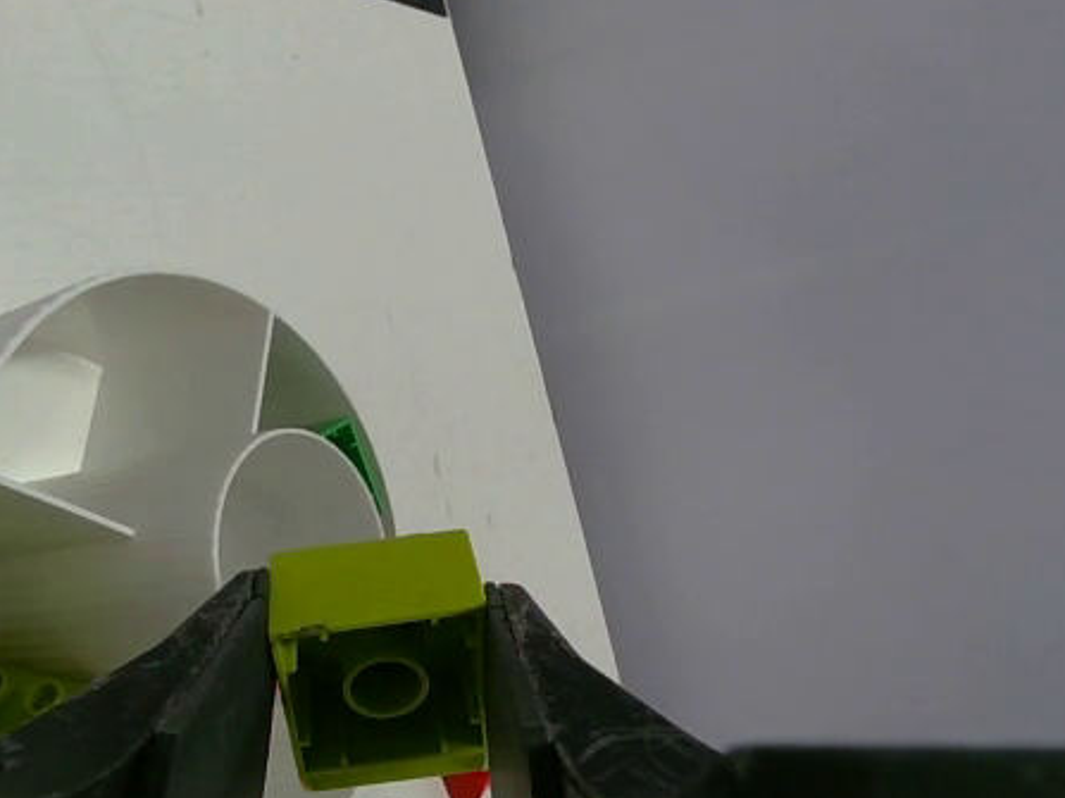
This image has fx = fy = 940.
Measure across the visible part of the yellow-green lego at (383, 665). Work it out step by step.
True span: about 3.9 cm
Endpoints: (368, 543), (397, 780)
Apparent span = sqrt((397 - 368)^2 + (780 - 543)^2) = 239 px
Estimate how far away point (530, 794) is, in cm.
8.2
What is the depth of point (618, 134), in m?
0.62
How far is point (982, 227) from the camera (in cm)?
53.8
